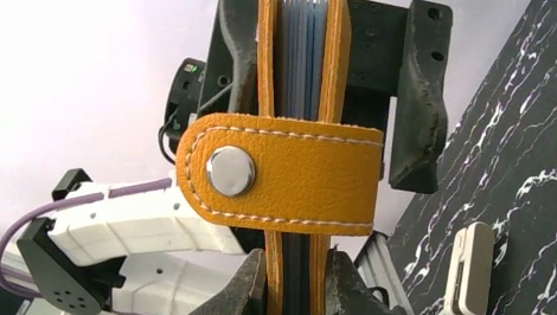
Does pixel (445,186) lie beyond 30 cm of the camera? Yes or no? -> yes
Tell me the distance from the camera to the holder seen at (299,165). -> The depth of the holder seen at (299,165) is 10.9 cm.
Depth comparison between pixel (141,31) and pixel (480,284): which is farther? -> Looking at pixel (141,31) and pixel (480,284), the one further back is pixel (141,31).
If I drew a straight line from the holder seen at (299,165) to pixel (94,143), how long would it be? -> The distance separating the holder seen at (299,165) and pixel (94,143) is roughly 76.4 cm.
Tell me the distance from the viewpoint to pixel (506,296). -> Pixel (506,296) sits 46.1 cm from the camera.
Give me the depth of pixel (94,143). -> Pixel (94,143) sits 81.8 cm from the camera.
What's the camera depth reading for pixel (420,32)? -> The z-distance from the camera to pixel (420,32) is 25.2 cm.
Find the distance between pixel (4,115) and the camera. -> The image puts pixel (4,115) at a depth of 80.9 cm.
